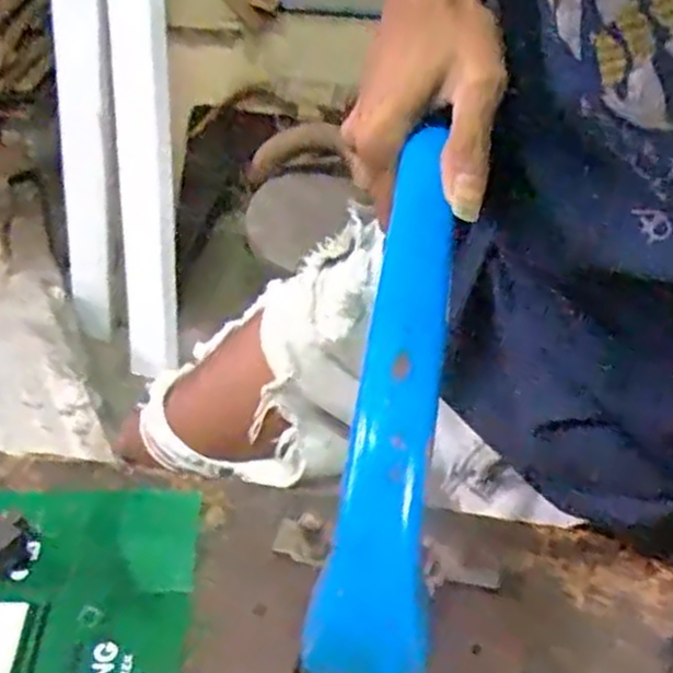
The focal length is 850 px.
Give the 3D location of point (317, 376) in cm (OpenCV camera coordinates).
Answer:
(-1.4, 2.9, 61.0)

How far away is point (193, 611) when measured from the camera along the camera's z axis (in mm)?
448

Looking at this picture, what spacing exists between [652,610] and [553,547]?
0.059m

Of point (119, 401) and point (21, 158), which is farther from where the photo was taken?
point (21, 158)

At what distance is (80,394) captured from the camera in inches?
57.52

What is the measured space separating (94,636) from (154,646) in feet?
0.106

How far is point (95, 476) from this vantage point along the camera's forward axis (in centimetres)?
50.9

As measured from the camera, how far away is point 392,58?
407mm

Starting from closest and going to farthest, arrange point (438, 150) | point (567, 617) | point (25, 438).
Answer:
point (438, 150)
point (567, 617)
point (25, 438)

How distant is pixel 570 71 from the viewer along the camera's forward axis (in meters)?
0.338

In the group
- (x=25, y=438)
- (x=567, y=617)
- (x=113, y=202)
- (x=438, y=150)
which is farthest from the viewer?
(x=113, y=202)

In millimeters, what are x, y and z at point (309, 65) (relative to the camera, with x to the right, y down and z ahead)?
(-50, -492, 1534)

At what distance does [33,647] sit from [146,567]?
0.227ft

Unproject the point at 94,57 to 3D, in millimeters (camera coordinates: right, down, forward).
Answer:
(-423, -488, 1469)

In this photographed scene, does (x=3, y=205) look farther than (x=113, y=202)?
Yes

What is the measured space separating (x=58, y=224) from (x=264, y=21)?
717 millimetres

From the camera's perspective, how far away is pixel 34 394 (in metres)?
1.356

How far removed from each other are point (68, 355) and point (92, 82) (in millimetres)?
493

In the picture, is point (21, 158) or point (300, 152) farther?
point (21, 158)

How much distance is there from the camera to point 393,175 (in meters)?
0.406

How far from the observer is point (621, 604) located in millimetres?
455

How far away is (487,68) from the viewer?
1.253ft

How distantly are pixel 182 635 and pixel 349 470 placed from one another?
0.193m
